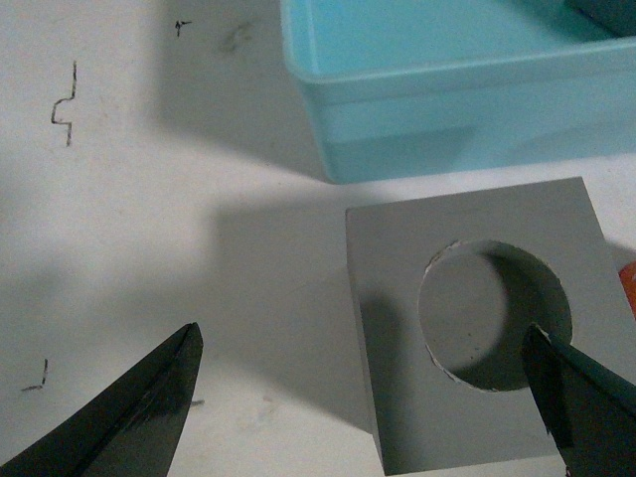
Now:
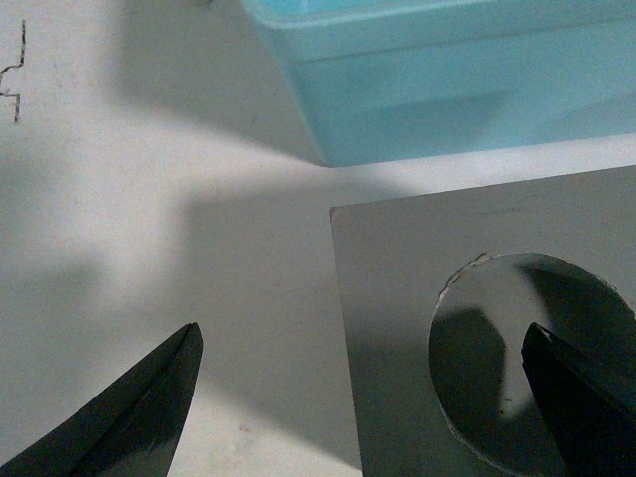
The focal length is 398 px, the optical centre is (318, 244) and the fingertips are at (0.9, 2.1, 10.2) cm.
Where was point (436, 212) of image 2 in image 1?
[422, 211]
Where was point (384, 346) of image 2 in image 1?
[387, 309]
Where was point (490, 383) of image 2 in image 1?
[463, 336]
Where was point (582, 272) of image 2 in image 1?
[524, 252]
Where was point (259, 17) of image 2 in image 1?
[299, 76]
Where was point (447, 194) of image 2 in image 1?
[430, 199]
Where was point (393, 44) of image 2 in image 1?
[390, 94]
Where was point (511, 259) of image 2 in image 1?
[476, 245]
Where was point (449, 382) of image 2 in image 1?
[434, 336]
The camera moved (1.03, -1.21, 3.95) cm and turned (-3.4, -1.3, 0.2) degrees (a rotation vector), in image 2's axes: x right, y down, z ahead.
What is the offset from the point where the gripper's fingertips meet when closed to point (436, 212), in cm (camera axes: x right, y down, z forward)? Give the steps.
Match in image 1: (422, 211)
Lens distortion: small
With the camera's turn undone = (422, 211) rotated by (3.4, 1.3, -0.2) degrees = (432, 186)
Parallax in y = 186 − 212 = -26 px
Pixels from centre = 186 − 244 = -58 px
Depth = (focal length × move down − pixels from centre × move ahead) / parallax = (398 × (-1.21) − (-58) × 3.95) / (-26) = (-481.58 − (-229.1)) / (-26) = -252.48 / (-26) = 9.7 cm
Right of the camera = (x − centre x) × depth / focal length = (436 − 318) × 9.7 / 398 = 2.9 cm
Down from the camera = (y − centre y) × depth / focal length = (212 − 244) × 9.7 / 398 = -0.8 cm
Offset = (right, down, depth) − fingertips = (2.9, -0.8, 9.7) − (0.9, 2.1, 10.2) = (2.0, -2.9, -0.5) cm
Would the fingertips close on that exact spot? no
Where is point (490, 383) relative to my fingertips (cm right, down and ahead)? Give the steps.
Match in image 1: (463, 336)
Lens distortion: small
With the camera's turn undone = (463, 336) rotated by (3.4, 1.3, -0.2) degrees = (472, 312)
Parallax in y = 312 − 383 = -71 px
Pixels from centre = 312 − 244 = 68 px
Depth = (focal length × move down − pixels from centre × move ahead) / parallax = (398 × (-1.21) − 68 × 3.95) / (-71) = (-481.58 − 268.6) / (-71) = -750.18 / (-71) = 10.6 cm
Right of the camera = (x − centre x) × depth / focal length = (490 − 318) × 10.6 / 398 = 4.6 cm
Down from the camera = (y − centre y) × depth / focal length = (383 − 244) × 10.6 / 398 = 3.7 cm
Offset = (right, down, depth) − fingertips = (4.6, 3.7, 10.6) − (0.9, 2.1, 10.2) = (3.7, 1.6, 0.4) cm
Would the fingertips close on that exact spot? maybe
